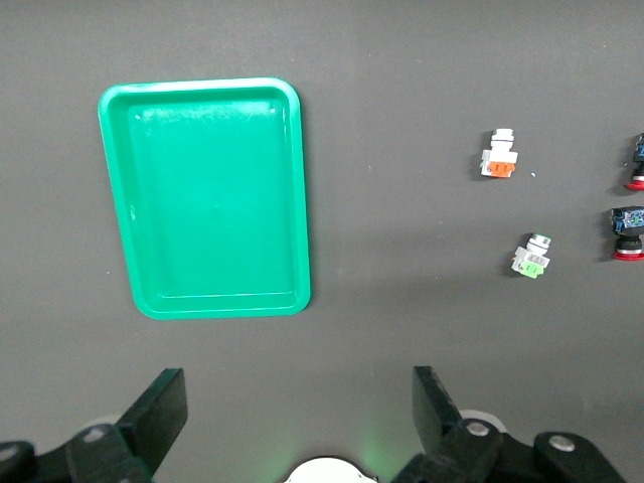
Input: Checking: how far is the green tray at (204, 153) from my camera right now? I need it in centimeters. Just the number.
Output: 54.6
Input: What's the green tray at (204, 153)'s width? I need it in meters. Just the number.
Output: 0.262
